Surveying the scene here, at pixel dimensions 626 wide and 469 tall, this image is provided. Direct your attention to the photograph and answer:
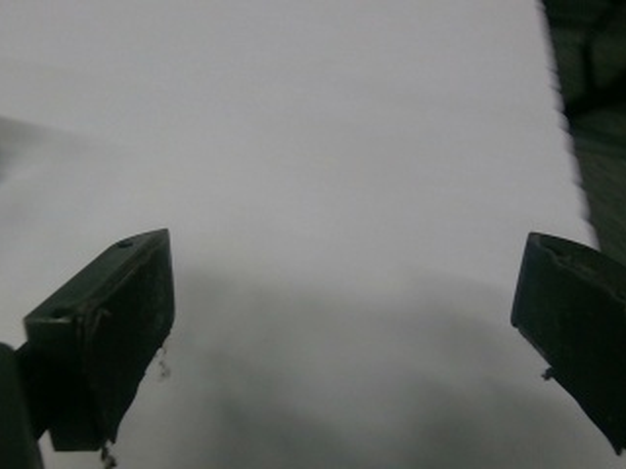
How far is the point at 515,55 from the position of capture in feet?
0.76

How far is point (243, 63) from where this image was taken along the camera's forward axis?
0.676 ft

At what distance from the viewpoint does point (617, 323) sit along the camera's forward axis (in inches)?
2.66

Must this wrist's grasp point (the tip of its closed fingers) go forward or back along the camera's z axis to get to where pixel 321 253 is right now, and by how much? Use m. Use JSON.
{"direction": "forward", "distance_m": 0.029}

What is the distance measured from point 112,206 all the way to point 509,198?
146 mm

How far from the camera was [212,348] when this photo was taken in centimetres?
11.8

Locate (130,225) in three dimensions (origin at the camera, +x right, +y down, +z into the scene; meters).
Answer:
(-0.062, -0.003, 0.141)

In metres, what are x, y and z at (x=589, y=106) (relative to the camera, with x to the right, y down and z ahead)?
(0.883, -0.410, 1.374)

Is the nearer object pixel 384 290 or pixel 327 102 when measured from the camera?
pixel 384 290

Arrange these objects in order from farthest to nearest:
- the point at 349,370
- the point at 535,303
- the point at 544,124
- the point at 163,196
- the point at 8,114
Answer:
the point at 544,124, the point at 8,114, the point at 163,196, the point at 349,370, the point at 535,303

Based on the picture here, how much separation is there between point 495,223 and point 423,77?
0.306ft

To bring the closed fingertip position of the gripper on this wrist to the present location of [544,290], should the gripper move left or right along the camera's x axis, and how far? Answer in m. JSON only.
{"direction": "right", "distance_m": 0.040}

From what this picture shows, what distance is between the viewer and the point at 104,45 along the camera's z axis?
207mm

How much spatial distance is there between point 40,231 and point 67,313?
0.314ft

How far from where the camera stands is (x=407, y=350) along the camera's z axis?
4.84 inches

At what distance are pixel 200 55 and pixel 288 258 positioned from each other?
12.8 centimetres

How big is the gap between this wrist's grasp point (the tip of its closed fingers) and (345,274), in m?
0.03

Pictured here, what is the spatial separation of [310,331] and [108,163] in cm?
10.0

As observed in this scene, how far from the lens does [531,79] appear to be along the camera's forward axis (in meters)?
0.22

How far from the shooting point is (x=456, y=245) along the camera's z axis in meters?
0.15

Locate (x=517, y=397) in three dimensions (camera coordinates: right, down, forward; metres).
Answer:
(0.056, 0.045, 0.117)

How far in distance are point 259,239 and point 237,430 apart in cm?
6.0

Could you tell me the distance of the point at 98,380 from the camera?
0.06 m

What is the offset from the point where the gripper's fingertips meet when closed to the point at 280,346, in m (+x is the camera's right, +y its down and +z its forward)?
(-0.015, 0.025, 0.008)

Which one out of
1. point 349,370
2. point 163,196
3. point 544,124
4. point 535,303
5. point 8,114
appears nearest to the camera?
point 535,303

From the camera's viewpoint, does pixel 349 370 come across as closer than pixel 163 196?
Yes

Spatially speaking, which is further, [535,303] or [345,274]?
[345,274]
